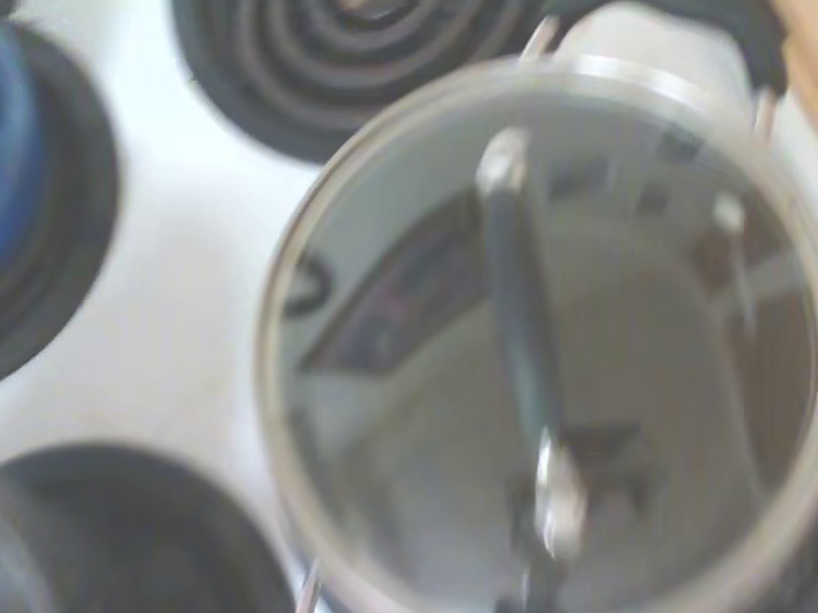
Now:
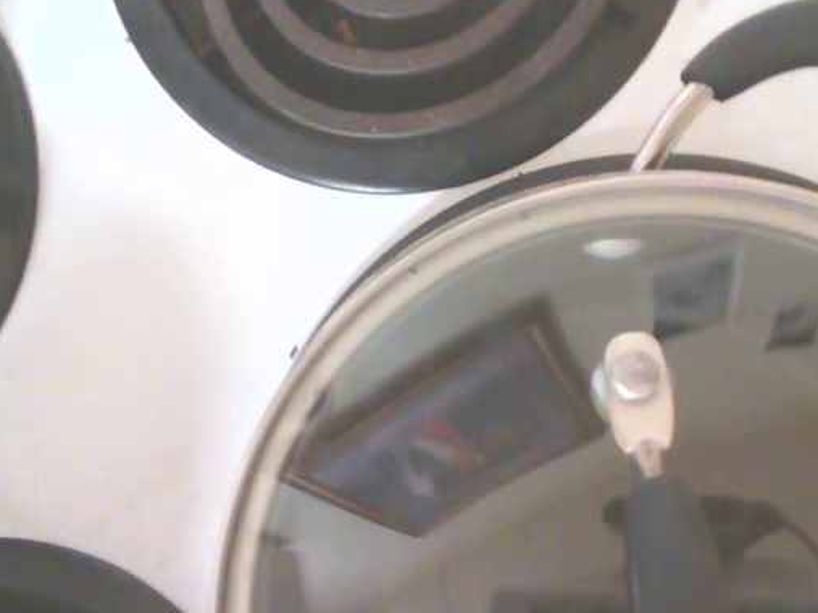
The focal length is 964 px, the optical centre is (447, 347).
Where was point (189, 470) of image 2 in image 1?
[232, 378]
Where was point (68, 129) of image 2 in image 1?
[140, 144]
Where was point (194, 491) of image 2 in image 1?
[236, 394]
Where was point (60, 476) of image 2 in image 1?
[135, 390]
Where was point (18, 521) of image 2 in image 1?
[104, 425]
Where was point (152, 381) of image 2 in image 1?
[203, 316]
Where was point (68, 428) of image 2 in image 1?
[141, 355]
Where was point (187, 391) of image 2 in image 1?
[230, 321]
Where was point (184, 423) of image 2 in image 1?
[228, 345]
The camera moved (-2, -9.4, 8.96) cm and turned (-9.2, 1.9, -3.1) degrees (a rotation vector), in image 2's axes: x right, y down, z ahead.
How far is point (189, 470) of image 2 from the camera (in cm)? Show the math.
Match in image 1: (232, 378)
Lens distortion: small
With the camera's turn undone = (232, 378) rotated by (9.2, -1.9, 3.1) degrees = (199, 209)
Disparity in y = 209 - 470 = -261 px
Pixels from centre = 209 - 347 = -138 px
Depth = (focal length * move down - pixels from centre * move ahead) / disparity = (964 * (-9.4) - (-138) * 8.96) / (-261) = (-9061.6 - (-1236.48)) / (-261) = -7825.12 / (-261) = 30.0 cm
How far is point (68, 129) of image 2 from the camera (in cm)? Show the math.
Match in image 1: (140, 144)
Lens distortion: small
With the camera's turn undone = (140, 144) rotated by (9.2, -1.9, 3.1) degrees = (104, -47)
Disparity in y = -47 - 129 = -176 px
Pixels from centre = -47 - 347 = -394 px
Depth = (focal length * move down - pixels from centre * move ahead) / disparity = (964 * (-9.4) - (-394) * 8.96) / (-176) = (-9061.6 - (-3530.24)) / (-176) = -5531.36 / (-176) = 31.4 cm
